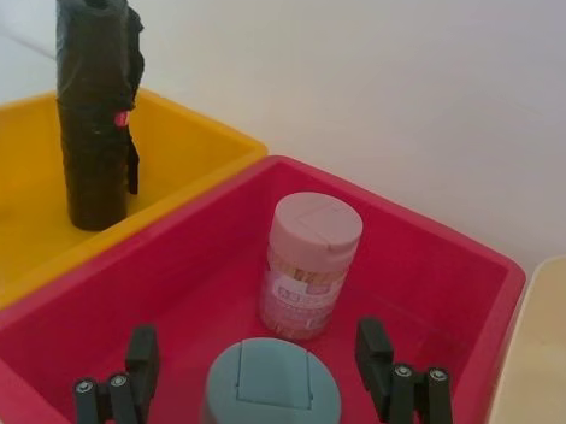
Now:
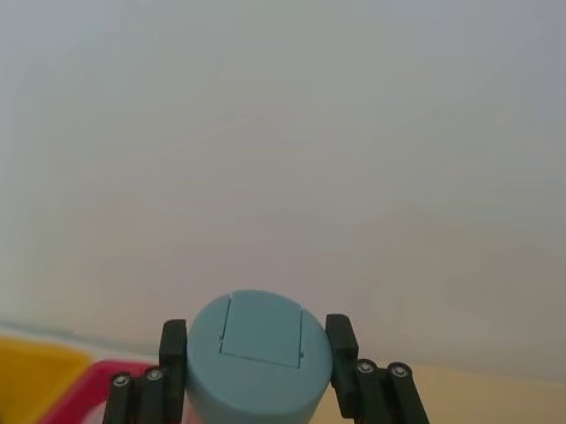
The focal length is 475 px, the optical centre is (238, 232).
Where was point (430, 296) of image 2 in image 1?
out of view
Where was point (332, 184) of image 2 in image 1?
out of view
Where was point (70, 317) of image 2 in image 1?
[221, 113]
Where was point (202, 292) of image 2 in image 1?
[409, 126]
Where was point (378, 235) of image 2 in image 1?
out of view
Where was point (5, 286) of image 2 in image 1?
[159, 56]
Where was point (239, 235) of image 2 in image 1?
[507, 62]
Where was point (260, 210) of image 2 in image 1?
[564, 33]
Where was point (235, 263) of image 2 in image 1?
[477, 99]
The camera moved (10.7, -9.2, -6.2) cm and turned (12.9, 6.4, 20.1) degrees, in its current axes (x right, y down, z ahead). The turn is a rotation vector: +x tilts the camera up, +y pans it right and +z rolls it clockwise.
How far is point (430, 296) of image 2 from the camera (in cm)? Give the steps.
Match in image 1: out of view, so can't triangulate
Depth by eye ≈ 38.4 cm
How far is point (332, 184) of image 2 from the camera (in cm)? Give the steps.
Match in image 1: out of view, so can't triangulate
Depth by eye ≈ 36.6 cm
